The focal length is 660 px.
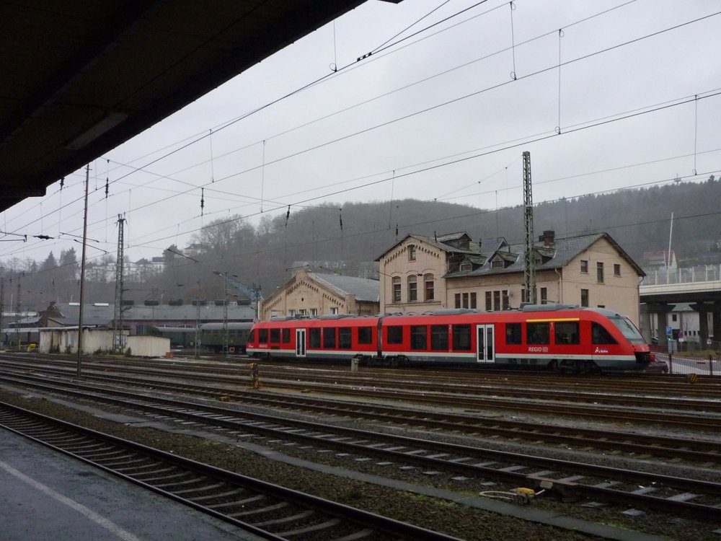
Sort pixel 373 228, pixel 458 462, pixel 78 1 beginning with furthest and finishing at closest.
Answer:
pixel 373 228, pixel 458 462, pixel 78 1

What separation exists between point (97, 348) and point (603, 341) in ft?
151

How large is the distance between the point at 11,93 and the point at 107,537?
23.0ft

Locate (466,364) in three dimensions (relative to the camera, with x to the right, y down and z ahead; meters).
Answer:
(5.21, 4.61, 32.16)

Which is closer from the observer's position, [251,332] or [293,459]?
[293,459]

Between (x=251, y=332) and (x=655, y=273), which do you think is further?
(x=655, y=273)

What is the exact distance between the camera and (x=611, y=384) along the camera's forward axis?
22750 millimetres

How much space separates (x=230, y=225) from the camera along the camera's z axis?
186ft

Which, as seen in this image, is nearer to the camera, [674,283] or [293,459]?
[293,459]

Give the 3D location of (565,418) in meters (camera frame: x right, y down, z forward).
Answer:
(4.81, 3.46, 15.38)

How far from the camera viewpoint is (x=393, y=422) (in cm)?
1495

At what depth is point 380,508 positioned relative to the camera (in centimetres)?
766

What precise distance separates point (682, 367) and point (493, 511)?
34.7 meters

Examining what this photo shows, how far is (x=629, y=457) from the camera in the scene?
10859 millimetres

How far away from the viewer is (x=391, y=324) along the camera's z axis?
34844 millimetres

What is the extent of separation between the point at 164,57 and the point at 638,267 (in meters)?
49.9

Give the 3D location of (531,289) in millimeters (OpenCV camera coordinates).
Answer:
(7851, 876, 30094)

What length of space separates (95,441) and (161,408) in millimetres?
4831

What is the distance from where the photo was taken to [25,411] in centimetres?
1655

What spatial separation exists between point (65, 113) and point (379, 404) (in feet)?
37.2

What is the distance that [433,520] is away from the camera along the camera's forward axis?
7152 millimetres

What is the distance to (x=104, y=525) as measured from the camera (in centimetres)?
691

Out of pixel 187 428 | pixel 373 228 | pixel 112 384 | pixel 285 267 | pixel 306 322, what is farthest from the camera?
pixel 285 267
